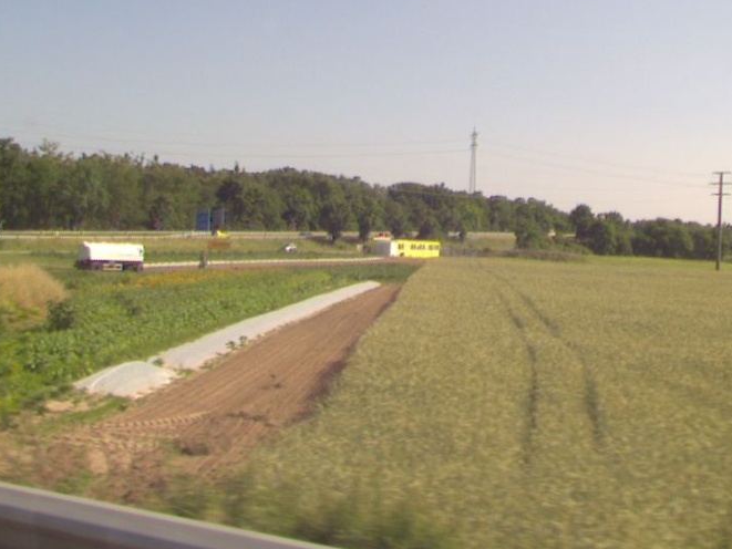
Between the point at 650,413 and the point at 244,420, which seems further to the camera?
the point at 244,420

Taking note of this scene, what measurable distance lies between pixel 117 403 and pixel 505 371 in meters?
9.94

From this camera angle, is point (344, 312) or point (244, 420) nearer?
point (244, 420)

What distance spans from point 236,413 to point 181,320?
19.2 meters

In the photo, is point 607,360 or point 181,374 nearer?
point 607,360

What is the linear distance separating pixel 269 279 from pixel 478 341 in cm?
4272

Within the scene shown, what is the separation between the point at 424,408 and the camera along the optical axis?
22.4 metres

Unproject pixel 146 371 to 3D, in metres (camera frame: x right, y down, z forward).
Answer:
(-6.44, 2.73, 32.36)

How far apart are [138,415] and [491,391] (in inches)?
334

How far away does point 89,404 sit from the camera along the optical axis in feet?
90.6

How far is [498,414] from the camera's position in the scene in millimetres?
22927

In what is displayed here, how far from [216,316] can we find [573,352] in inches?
845

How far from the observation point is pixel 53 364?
31251 millimetres

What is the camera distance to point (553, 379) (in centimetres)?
2781

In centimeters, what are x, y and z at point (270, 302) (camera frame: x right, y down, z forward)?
(-525, 144, 6035)

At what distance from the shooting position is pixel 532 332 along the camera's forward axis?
41873 millimetres

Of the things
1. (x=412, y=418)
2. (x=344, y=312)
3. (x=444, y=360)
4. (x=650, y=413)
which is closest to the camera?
(x=412, y=418)

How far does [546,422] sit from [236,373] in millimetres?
14807

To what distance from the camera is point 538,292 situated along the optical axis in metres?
68.7

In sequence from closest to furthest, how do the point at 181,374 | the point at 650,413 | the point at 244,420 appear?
the point at 650,413 < the point at 244,420 < the point at 181,374

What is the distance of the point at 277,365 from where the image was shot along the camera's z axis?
37.4 metres

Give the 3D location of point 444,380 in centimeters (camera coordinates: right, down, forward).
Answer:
(193, 247, 2669)

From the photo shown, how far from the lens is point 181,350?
37930 mm
